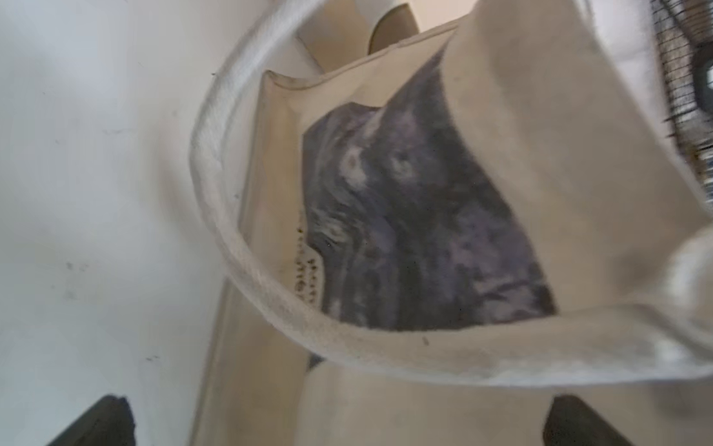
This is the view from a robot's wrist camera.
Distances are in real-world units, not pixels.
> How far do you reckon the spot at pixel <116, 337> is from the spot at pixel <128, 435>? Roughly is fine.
14 centimeters.
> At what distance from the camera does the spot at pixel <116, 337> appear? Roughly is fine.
22 centimeters.
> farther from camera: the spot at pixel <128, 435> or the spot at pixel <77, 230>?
The spot at pixel <77, 230>.
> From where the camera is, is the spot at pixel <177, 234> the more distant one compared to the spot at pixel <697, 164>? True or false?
False.
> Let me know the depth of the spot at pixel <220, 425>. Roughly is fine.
26 centimeters.
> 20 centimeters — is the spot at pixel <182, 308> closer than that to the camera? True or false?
False.
